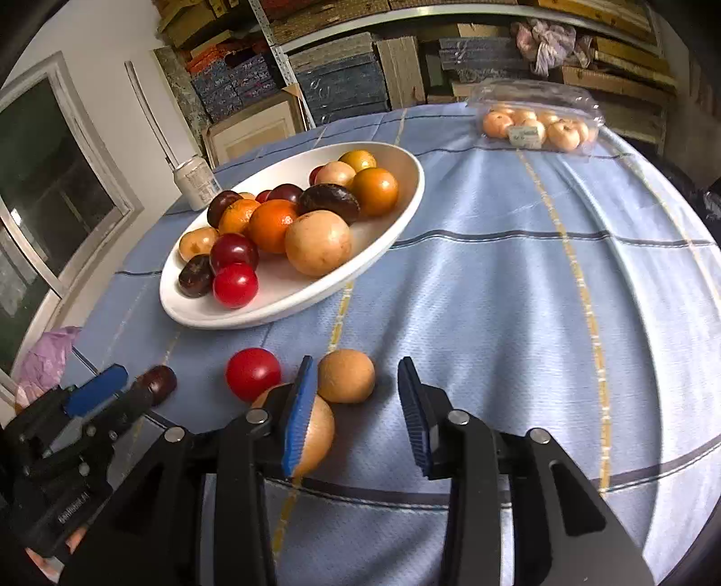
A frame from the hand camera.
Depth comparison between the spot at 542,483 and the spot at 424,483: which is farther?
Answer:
The spot at 424,483
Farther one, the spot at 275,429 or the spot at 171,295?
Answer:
The spot at 171,295
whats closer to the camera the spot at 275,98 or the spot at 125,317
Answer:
The spot at 125,317
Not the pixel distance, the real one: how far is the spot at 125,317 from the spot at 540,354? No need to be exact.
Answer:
About 0.43 m
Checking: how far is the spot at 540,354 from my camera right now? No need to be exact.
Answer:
About 0.12 m
